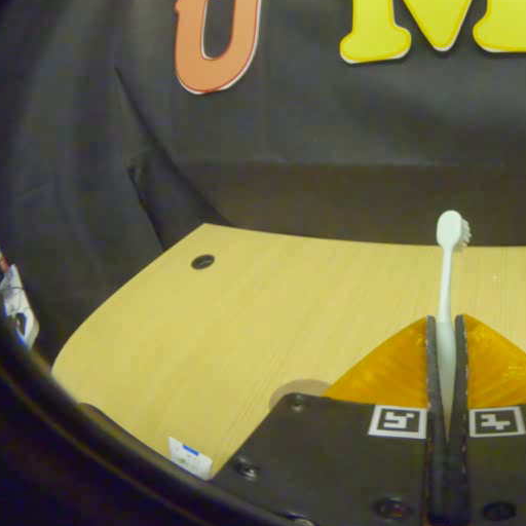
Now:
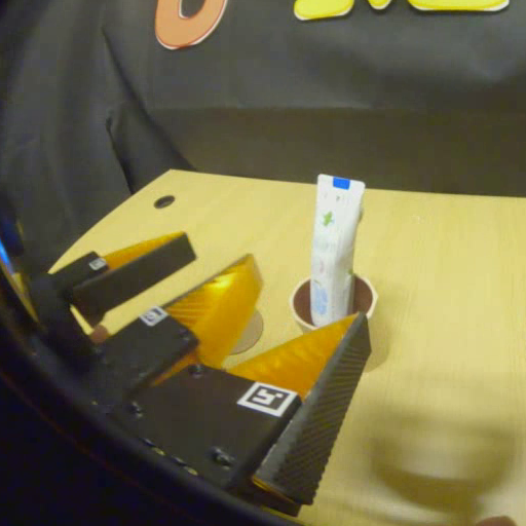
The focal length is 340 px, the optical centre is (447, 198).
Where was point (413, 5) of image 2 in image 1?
[481, 46]
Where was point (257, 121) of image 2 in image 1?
[304, 176]
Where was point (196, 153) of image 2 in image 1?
[232, 207]
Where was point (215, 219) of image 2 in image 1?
[265, 282]
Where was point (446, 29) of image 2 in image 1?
[519, 73]
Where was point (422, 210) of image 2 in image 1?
[501, 267]
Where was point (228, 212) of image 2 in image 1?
[280, 276]
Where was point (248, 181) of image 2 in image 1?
[295, 239]
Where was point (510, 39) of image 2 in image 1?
out of view
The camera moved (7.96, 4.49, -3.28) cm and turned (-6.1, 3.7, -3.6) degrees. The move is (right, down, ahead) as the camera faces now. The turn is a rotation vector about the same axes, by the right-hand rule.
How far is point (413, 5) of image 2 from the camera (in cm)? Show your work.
Match in image 1: (481, 46)
Lens distortion: too large to triangulate
Depth ~ 39.3 cm
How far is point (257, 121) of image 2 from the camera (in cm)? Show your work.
Match in image 1: (304, 176)
Lens distortion: too large to triangulate
Depth ~ 51.8 cm
